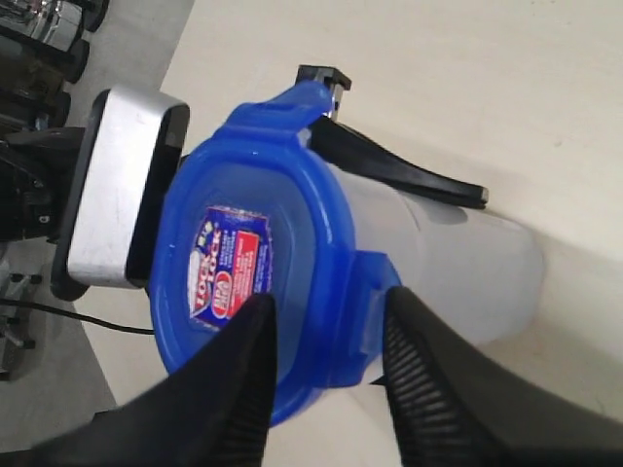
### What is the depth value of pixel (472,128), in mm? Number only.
281

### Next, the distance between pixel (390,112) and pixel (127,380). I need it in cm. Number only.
38

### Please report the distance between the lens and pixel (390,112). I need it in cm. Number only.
32

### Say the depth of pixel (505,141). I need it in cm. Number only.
27

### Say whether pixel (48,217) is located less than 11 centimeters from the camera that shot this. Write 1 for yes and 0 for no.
0

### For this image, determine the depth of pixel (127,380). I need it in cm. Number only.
49

